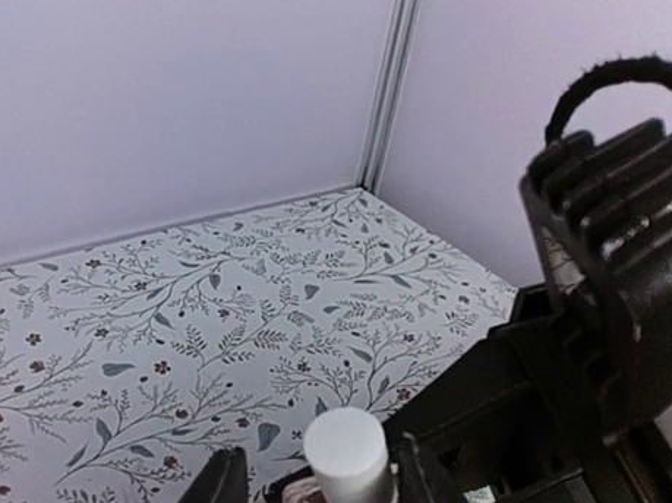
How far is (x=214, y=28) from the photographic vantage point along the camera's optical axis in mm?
588

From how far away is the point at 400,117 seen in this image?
2.843 ft

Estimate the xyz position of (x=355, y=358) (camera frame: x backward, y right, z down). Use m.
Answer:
(-0.527, 0.021, 0.115)

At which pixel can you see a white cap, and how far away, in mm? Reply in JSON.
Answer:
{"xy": [347, 462], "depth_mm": 87}

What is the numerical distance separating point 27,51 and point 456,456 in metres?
0.56

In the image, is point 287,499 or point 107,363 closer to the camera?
point 287,499

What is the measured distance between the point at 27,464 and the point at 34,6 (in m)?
0.45

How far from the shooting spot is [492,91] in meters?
0.72

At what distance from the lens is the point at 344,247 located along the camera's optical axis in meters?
0.72

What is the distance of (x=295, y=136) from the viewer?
782mm

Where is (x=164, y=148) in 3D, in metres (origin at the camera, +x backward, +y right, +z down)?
(-0.632, -0.230, -0.137)

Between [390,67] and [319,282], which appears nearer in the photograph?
[319,282]

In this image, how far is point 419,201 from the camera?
879 mm

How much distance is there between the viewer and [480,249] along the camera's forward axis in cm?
80.6

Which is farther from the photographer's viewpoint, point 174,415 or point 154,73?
point 154,73

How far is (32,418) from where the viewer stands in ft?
1.21

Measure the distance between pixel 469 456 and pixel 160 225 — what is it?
630 mm

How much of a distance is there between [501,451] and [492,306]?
550 millimetres
